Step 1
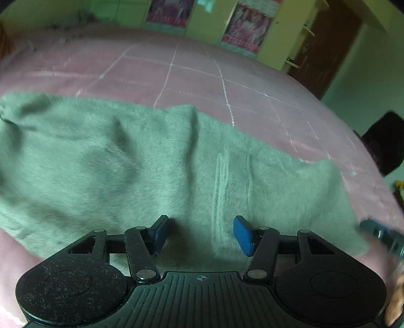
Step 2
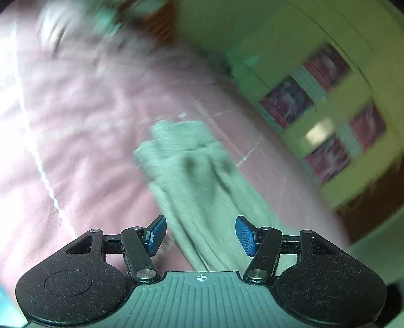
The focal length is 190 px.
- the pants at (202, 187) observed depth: 21.3 centimeters
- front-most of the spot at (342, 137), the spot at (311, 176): The spot at (342, 137)
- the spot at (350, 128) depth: 148.2 centimeters
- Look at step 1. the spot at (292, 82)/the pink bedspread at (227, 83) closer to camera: The pink bedspread at (227, 83)
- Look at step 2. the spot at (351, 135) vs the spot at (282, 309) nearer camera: The spot at (282, 309)
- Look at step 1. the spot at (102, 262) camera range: 6.2 centimeters
